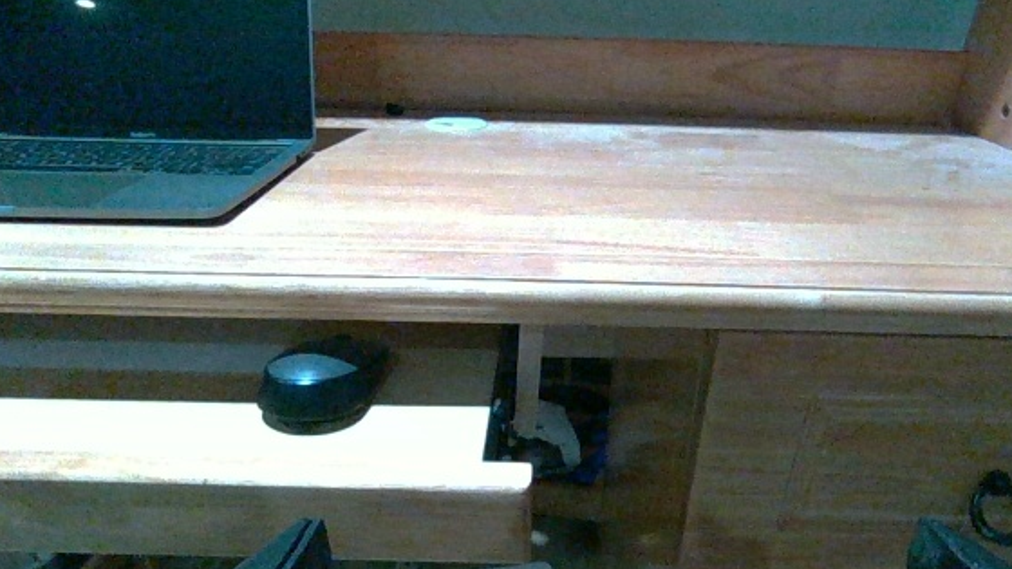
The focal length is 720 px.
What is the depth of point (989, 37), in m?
0.725
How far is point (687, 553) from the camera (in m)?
0.476
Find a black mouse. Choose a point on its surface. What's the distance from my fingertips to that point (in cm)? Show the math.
Where the fingertips would meet: pixel (601, 540), depth ≈ 10.0 cm
Black mouse: pixel (320, 383), depth ≈ 33.0 cm
Ahead = object depth - fingertip depth = 33.0 - 10.0 = 23.0 cm
Right of the fingertips ≈ -11.0 cm
Down from the fingertips ≈ -2.0 cm
Total distance = sqrt(ahead^2 + right^2 + down^2) = sqrt(23.0^2 + (-11.0)^2 + (-2.0)^2) = 25.6 cm
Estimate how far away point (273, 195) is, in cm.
49.1
